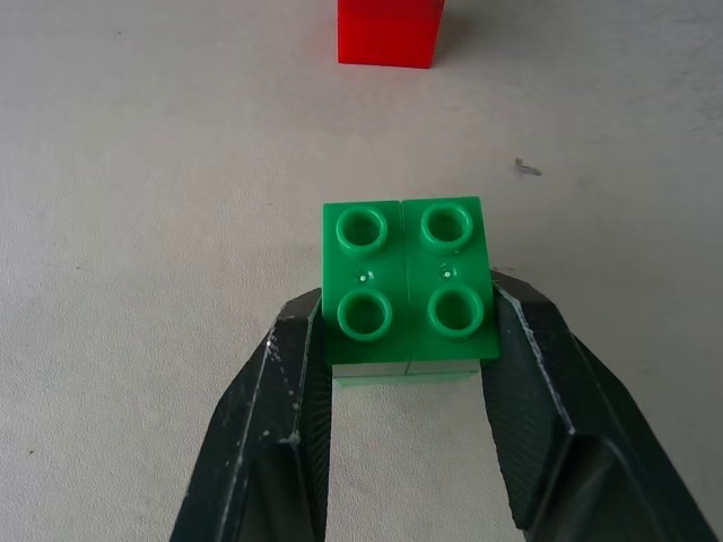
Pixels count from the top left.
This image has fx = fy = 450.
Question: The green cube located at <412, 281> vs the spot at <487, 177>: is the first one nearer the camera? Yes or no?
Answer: Yes.

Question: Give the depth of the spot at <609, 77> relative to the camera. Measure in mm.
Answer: 149 mm.

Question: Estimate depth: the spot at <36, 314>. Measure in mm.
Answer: 119 mm.

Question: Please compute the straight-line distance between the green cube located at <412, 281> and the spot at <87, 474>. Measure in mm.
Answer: 91 mm.

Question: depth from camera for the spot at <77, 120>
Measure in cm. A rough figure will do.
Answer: 14 cm.

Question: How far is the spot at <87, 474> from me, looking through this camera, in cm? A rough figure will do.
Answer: 11 cm.

